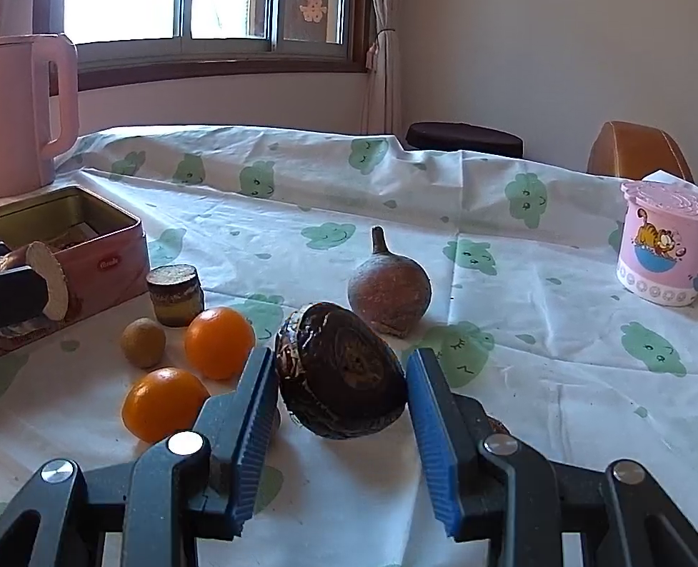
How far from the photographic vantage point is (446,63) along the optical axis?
230.1cm

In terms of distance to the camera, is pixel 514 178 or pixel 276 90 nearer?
pixel 514 178

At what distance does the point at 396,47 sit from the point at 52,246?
2.343 metres

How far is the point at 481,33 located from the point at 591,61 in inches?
25.96

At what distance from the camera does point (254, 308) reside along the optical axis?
27.3 centimetres

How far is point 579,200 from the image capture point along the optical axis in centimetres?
40.0

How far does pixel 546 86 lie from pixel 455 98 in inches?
21.90

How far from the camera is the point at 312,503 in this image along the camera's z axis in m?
0.154

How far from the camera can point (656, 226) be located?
0.283m

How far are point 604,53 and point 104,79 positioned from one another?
2.334m

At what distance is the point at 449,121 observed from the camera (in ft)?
7.971

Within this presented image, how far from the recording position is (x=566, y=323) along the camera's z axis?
0.274 metres

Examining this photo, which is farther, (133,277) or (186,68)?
(186,68)

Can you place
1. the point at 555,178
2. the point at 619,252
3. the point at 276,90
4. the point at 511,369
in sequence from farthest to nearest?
the point at 276,90, the point at 555,178, the point at 619,252, the point at 511,369

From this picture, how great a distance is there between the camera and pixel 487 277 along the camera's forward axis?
0.327 m

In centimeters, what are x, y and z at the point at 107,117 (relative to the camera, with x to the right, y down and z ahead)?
(-78.7, -52.7, 119.7)

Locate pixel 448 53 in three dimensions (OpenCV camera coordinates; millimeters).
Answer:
(593, -1333, 2273)

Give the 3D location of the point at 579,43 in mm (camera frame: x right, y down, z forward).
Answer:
(1257, -1261, 1864)

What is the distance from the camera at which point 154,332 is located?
0.213 metres

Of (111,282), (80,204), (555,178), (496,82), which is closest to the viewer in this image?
(111,282)

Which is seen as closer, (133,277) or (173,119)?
(133,277)

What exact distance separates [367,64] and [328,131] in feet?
1.603

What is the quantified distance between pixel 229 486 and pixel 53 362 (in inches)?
7.65
